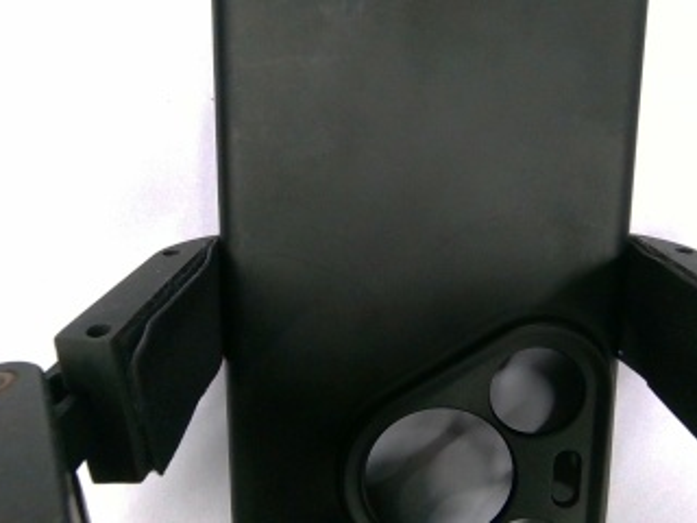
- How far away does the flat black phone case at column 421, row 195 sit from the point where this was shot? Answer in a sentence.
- From where the picture was taken, the flat black phone case at column 421, row 195 is about 80 millimeters away.
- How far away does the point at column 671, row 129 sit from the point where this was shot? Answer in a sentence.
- From where the picture was taken, the point at column 671, row 129 is about 91 millimeters away.
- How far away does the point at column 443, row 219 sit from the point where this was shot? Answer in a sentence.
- From where the picture was taken, the point at column 443, row 219 is about 81 millimeters away.
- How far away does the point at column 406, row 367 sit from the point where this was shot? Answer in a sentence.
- From where the picture was taken, the point at column 406, row 367 is about 85 millimeters away.
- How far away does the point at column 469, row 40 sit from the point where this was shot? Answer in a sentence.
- From where the picture was taken, the point at column 469, row 40 is about 76 millimeters away.
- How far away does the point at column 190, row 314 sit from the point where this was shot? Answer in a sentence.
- From where the picture was taken, the point at column 190, row 314 is about 77 millimeters away.
